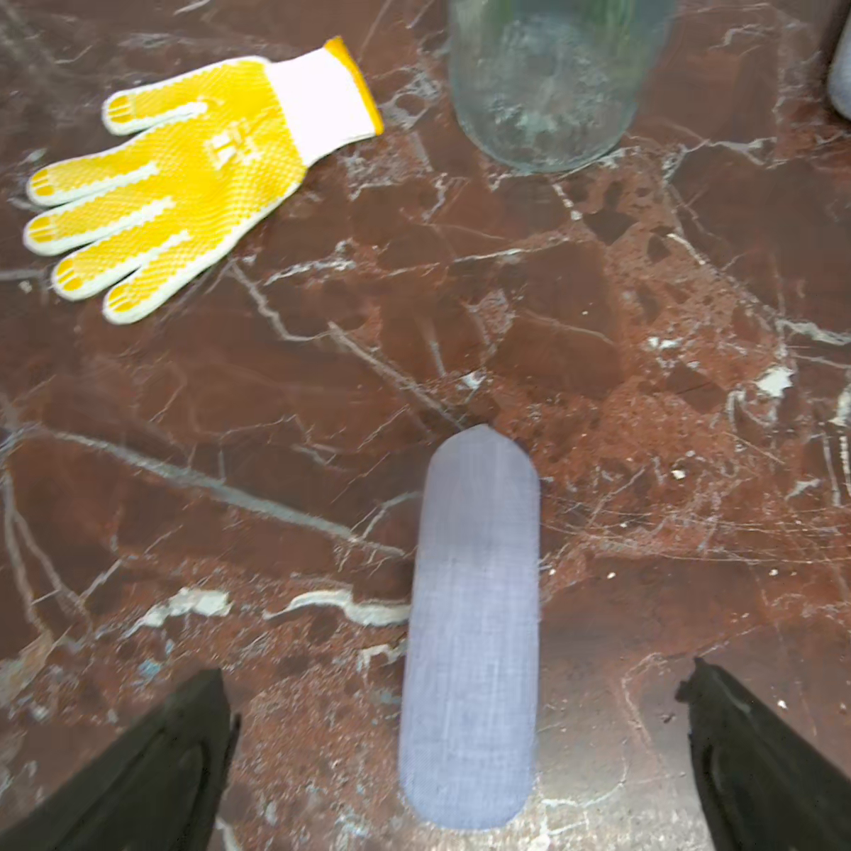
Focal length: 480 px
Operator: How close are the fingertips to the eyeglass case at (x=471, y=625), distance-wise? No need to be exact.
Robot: The separation between the fingertips and the eyeglass case at (x=471, y=625) measures 12 centimetres.
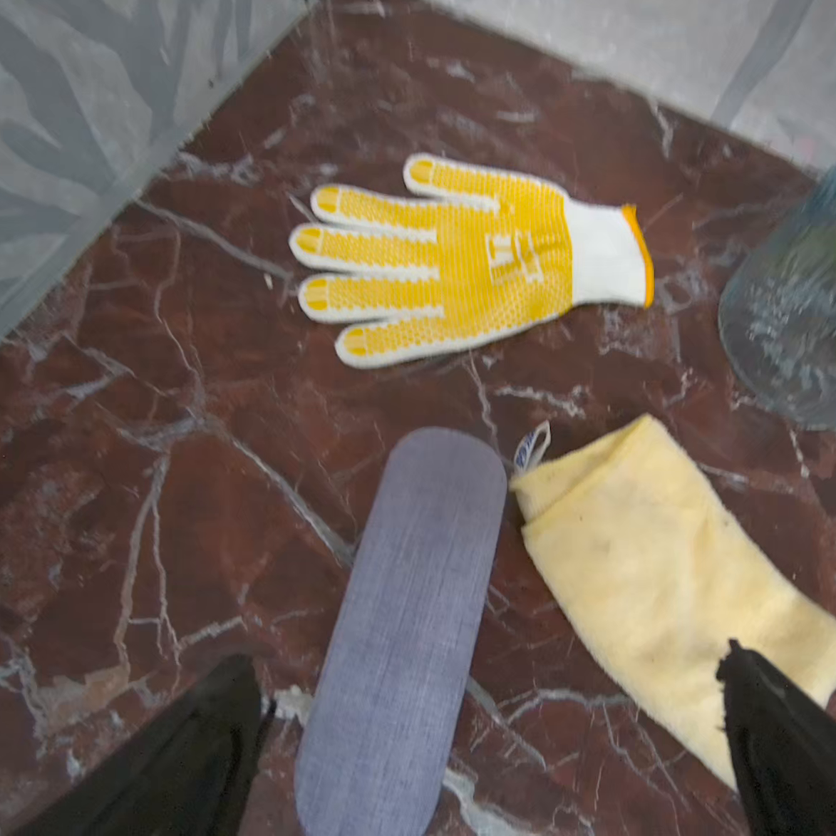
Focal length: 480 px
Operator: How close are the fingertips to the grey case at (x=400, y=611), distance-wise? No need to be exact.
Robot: The separation between the fingertips and the grey case measures 11 centimetres.
